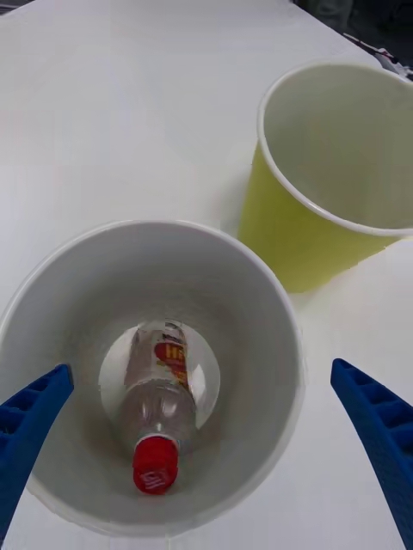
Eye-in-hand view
checking depth order, the surface at column 74, row 76 or the surface at column 324, row 32 nearer the camera?
Answer:
surface at column 74, row 76
Estimate depth: the surface at column 366, row 91. Give it in cm. Digits only.
Answer:
36
what's the real distance the surface at column 276, row 233 to the surface at column 116, row 216
Give it in cm. Digits only.
Answer:
27
The surface at column 290, row 9 or the surface at column 294, row 304, which one's closer?
Answer:
surface at column 294, row 304
Depth-wise, how much farther is the surface at column 116, row 216 than the surface at column 276, row 233, in cm? Digits only.
Answer:
16
What's the distance between the surface at column 366, row 91 and the surface at column 290, row 9, in cm? Digits only.
Answer:
55
How much distance lies between the surface at column 324, row 32 and the surface at column 74, row 76, point to point, in cm? Digits only.
Answer:
53
